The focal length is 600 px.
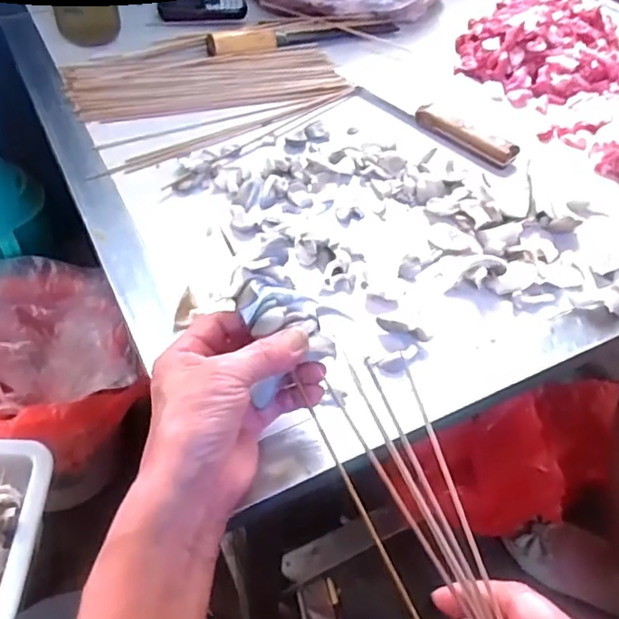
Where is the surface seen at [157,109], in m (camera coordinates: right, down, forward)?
(-0.160, -0.212, 0.636)

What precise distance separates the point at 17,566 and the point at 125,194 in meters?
0.323

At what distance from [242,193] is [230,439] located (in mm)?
289

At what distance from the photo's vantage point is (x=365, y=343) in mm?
457

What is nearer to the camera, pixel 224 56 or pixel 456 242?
pixel 456 242

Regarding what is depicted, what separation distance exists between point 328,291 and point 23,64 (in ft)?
1.538

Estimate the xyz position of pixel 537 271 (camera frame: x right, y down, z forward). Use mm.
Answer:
(186, -31, 493)

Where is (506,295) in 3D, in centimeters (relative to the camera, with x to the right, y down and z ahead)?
(15.8, -1.1, 48.3)

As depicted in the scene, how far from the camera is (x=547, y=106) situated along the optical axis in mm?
690

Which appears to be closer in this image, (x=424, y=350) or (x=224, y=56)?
(x=424, y=350)

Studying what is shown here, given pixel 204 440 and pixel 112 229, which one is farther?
pixel 112 229

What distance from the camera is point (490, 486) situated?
2.143ft

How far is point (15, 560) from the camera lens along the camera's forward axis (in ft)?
1.580

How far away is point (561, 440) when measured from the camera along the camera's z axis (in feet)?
2.498

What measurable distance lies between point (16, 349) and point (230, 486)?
426mm

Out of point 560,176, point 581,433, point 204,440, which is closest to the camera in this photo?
point 204,440

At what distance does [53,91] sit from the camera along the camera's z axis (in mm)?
642

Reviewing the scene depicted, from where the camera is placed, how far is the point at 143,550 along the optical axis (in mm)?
284

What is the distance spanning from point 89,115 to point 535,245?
45.4cm

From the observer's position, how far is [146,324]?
450 mm

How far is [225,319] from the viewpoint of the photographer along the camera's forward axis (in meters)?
0.380

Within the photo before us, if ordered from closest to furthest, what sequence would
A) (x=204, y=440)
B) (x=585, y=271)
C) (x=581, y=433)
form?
(x=204, y=440), (x=585, y=271), (x=581, y=433)

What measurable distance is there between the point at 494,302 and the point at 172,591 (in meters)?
0.320
